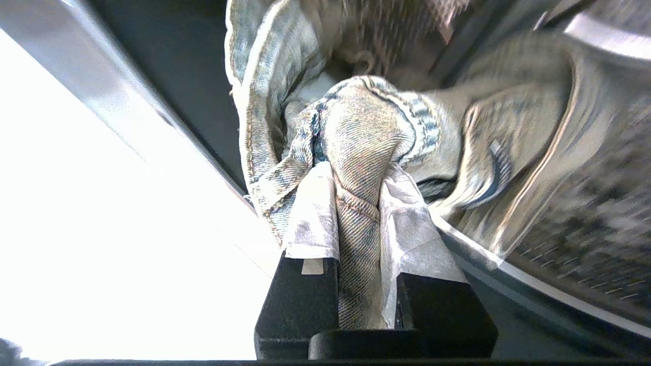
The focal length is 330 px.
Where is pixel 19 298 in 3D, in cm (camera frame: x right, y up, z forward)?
(-50.6, -18.9, 53.3)

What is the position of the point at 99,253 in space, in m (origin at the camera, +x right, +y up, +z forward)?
(-0.396, -0.122, 0.565)

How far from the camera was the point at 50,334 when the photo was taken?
1.757 ft

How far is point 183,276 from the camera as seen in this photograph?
58.2 cm

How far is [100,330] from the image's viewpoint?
1.793ft

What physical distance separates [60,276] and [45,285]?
25 millimetres

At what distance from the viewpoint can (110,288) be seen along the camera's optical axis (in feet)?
1.832

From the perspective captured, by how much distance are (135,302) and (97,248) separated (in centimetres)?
11.5

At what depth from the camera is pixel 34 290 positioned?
1.768 feet

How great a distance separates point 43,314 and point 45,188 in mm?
212

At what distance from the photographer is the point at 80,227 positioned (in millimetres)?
567

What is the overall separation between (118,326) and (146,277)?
0.088 metres

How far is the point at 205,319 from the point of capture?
57.6cm

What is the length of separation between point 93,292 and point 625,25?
2.926ft

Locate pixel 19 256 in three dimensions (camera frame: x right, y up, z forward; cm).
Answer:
(-51.5, -12.3, 54.3)

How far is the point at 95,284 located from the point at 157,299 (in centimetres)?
10.5

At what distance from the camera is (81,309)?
546 mm

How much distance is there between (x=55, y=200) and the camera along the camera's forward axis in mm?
566
